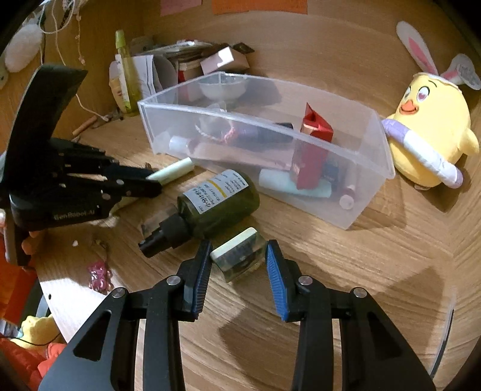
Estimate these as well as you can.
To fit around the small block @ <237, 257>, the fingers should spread 3 cm.
